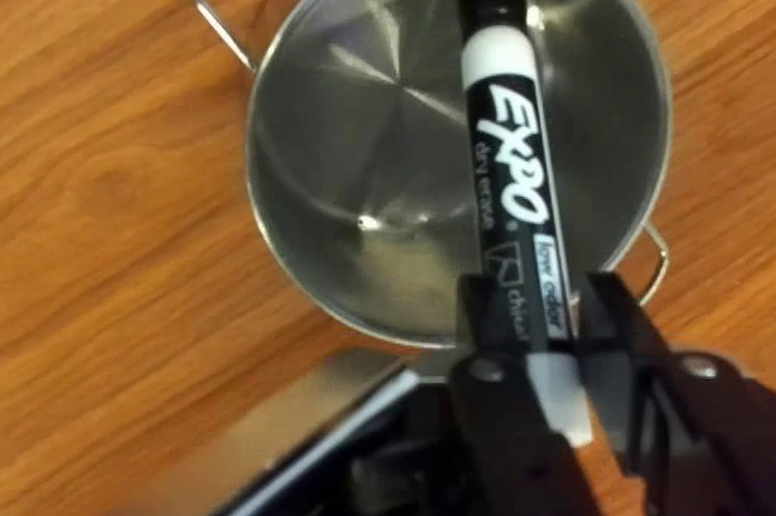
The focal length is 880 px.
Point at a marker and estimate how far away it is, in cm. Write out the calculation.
Location: (514, 204)
Opposite edges: (475, 199), (554, 188)
Size in pixels = √((554 - 475)² + (199 - 188)²) = 80 px
Real size ≈ 1.6 cm
Depth = focal length · real size / size in pixels = 880 · 1.6 / 80 = 17.6 cm
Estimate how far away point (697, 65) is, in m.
0.267
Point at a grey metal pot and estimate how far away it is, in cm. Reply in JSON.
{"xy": [354, 130], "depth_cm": 23.0}
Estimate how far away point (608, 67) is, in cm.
20.4
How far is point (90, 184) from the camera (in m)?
0.241
